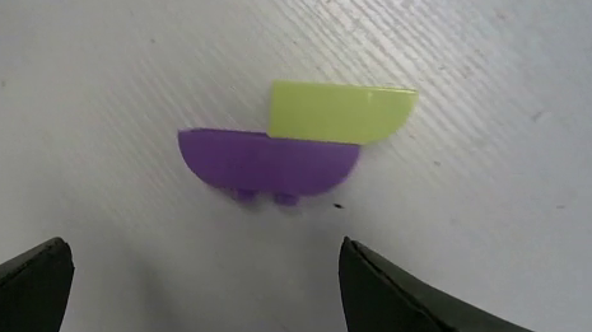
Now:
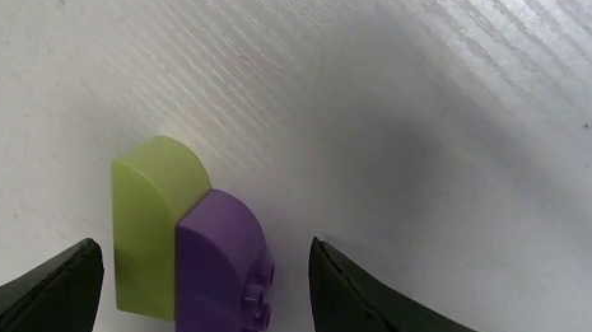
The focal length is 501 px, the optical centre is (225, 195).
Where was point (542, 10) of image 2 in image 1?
out of view
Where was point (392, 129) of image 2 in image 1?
out of view
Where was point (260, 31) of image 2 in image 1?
out of view
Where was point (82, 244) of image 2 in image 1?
on the gripper
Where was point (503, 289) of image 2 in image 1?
[589, 1]
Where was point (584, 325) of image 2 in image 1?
out of view
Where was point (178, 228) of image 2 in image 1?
moved
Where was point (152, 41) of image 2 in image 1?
out of view
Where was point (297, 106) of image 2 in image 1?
out of view
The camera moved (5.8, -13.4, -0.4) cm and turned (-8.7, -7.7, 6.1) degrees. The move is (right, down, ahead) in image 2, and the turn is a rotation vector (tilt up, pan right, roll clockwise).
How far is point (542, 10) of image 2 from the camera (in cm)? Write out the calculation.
Same point in image 1: out of view, so can't triangulate
Estimated depth ≈ 12.0 cm
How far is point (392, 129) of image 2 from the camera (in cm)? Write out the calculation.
Same point in image 1: out of view, so can't triangulate
Estimated depth ≈ 14.0 cm
